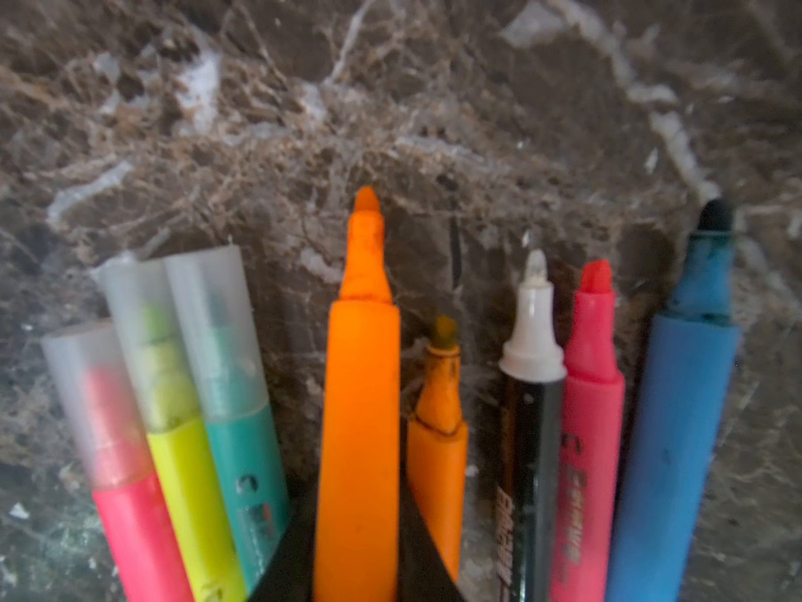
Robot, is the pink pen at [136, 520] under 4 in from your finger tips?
Yes
